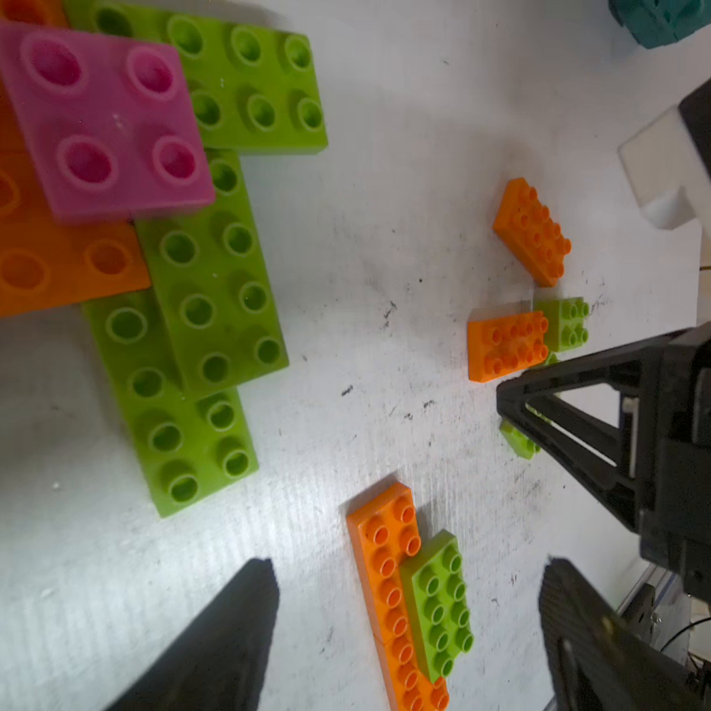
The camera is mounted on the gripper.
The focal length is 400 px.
If the small green square located at (433, 583) is struck on the side facing toward the lime-green brick located at (247, 67), which way does it get knocked from the camera's view, left or right?
=> right
If the gripper must move toward the pink square brick located at (98, 90), should it shift right or left in the camera image?
=> left
If you removed whichever of the pink square brick located at (98, 90) or the lime-green brick located at (247, 67) is further left in the image, which would remain?
=> the lime-green brick
In a depth map from this camera where larger values mean farther, would the orange brick located at (528, 230) have a larger value than the lime-green brick located at (247, 67)?
=> yes
For which would a laser rangefinder at the camera measure a shorter light flight time: the orange brick located at (528, 230) or the pink square brick located at (98, 90)?
=> the pink square brick
Of two statements, 'the orange brick located at (528, 230) is left of the centre' and 'the orange brick located at (528, 230) is right of the centre', which is true, the second or the first?
=> the second
